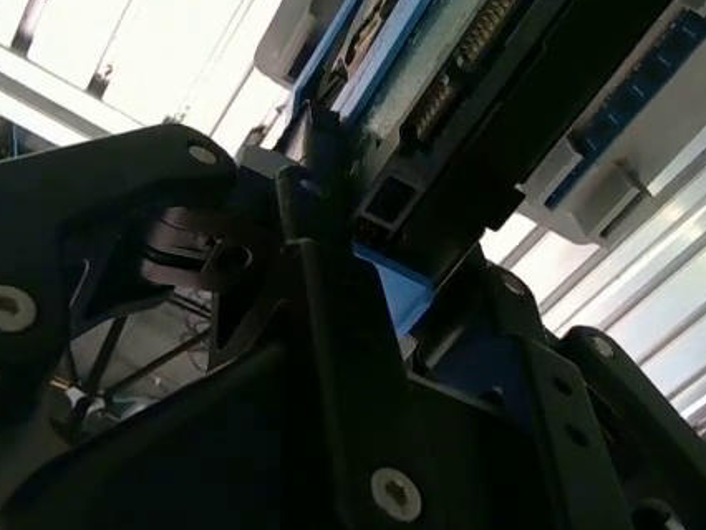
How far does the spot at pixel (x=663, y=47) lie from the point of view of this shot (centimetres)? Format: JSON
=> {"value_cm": 29.1}
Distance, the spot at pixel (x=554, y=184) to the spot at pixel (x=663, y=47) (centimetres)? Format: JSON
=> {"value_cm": 7.7}
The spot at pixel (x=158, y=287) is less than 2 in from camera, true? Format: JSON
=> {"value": false}
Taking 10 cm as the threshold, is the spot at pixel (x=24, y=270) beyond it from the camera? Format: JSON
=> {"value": false}
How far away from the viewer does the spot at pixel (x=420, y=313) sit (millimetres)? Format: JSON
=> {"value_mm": 125}
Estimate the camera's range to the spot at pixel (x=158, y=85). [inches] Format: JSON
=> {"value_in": 12.6}
